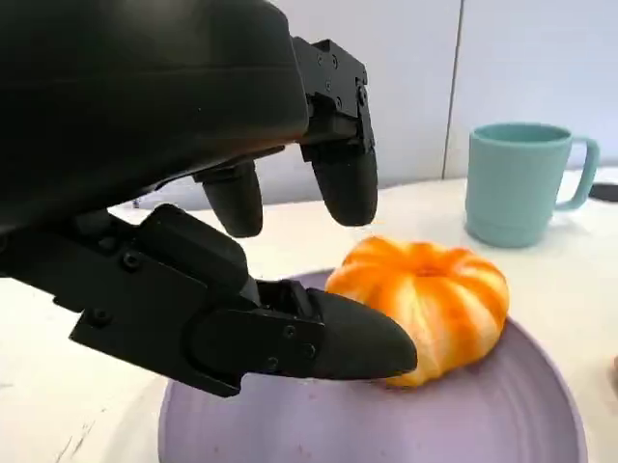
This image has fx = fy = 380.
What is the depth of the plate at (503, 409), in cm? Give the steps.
Physical size ≈ 19.9 cm
Opposite edges: (166, 391), (568, 391)
Size in pixels = 568 − 166 = 402 px
Depth = focal length × physical size / size in pixels = 380 × 19.9 / 402 = 18.8 cm
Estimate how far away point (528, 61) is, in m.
0.424
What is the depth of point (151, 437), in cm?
20.7
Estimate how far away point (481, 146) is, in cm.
31.7
